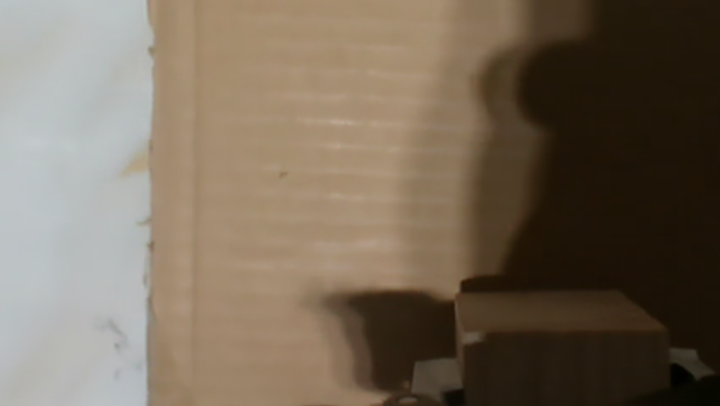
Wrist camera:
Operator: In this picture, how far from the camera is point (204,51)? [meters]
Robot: I'd say 0.247 m.
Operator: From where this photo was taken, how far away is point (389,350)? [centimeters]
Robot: It's about 25.1 cm away.
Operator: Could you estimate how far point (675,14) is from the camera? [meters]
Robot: About 0.235 m.
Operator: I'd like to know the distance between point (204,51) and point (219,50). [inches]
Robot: About 0.2 in.
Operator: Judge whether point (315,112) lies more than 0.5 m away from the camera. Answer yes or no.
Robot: No
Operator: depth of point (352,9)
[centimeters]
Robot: It's 24.1 cm away.
